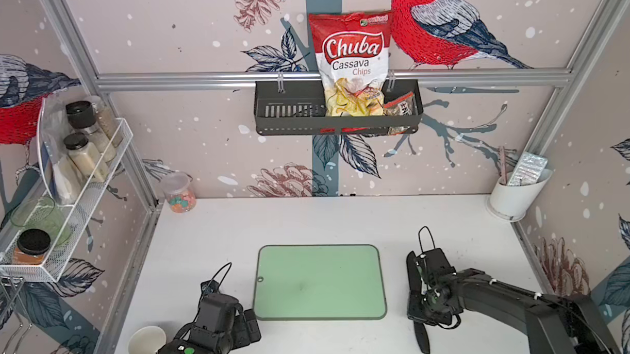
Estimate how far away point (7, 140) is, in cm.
71.6
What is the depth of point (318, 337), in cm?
91.6
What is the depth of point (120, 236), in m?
1.174
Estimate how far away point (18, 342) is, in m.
0.637
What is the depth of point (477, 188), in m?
1.218
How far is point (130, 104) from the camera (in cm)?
102.0
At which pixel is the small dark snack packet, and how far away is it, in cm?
(404, 106), 87.0 cm
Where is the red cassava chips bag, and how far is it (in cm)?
(352, 49), 80.5 cm
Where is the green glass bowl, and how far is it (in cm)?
(39, 213), 71.6 cm
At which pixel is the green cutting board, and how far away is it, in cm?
(293, 281), 101.0 cm
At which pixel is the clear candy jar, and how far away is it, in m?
(180, 196), 1.189 m
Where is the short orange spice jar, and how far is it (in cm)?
(32, 245), 60.0 cm
